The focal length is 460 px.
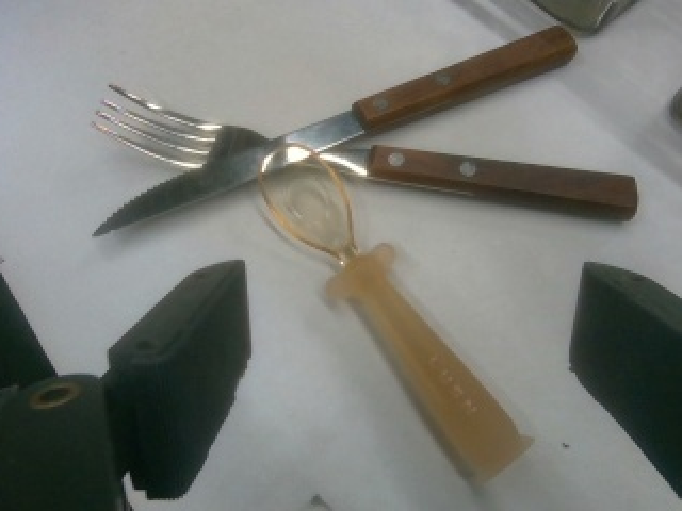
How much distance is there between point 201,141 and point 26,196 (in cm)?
7.2

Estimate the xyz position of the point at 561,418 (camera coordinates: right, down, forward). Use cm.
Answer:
(7.0, 5.2, 14.2)

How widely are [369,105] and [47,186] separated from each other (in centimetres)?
13.3

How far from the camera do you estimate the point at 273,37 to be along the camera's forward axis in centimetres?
21.4

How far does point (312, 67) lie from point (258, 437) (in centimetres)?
15.3

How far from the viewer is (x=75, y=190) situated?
191mm

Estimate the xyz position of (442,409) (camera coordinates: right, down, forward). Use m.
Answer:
(0.030, 0.045, 0.134)

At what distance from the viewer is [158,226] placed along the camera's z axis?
0.595 feet

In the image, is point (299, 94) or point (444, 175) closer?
point (444, 175)

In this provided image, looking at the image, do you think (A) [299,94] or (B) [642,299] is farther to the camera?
(A) [299,94]

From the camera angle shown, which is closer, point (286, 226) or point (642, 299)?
point (642, 299)

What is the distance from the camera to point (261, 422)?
0.151 m

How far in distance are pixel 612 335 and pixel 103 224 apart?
0.166 m

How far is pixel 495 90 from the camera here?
0.625ft

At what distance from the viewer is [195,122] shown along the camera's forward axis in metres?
0.199

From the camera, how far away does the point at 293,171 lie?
183mm

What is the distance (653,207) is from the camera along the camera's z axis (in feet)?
0.544

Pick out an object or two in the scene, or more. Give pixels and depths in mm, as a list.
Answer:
- fork (239,139): 191 mm
- spoon (418,352): 141 mm
